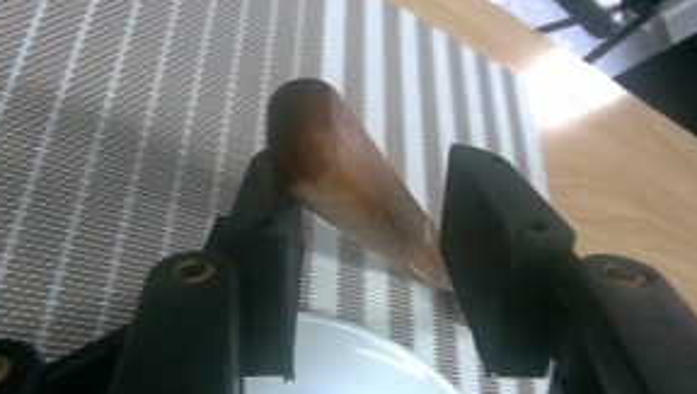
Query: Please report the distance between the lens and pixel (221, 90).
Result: 18.3 centimeters, roughly.
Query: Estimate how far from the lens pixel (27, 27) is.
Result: 14.9 centimeters, roughly.
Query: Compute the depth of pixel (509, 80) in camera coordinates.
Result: I'd say 31.3 centimeters.
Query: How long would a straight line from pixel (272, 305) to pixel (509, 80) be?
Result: Straight line: 27.2 centimeters.
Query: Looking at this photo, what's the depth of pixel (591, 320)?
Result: Approximately 6.7 centimeters.
